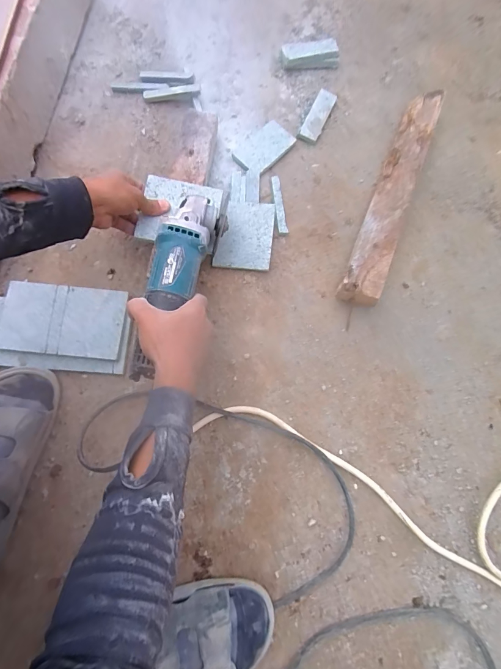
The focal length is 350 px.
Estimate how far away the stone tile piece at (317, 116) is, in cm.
59.5
